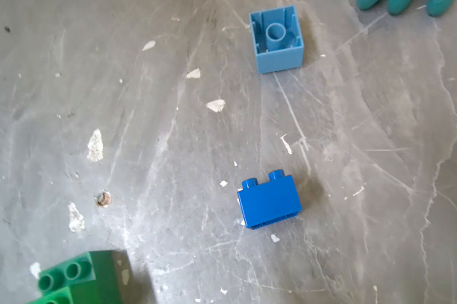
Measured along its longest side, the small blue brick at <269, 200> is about 32 millimeters.
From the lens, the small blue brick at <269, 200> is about 141 millimeters away.
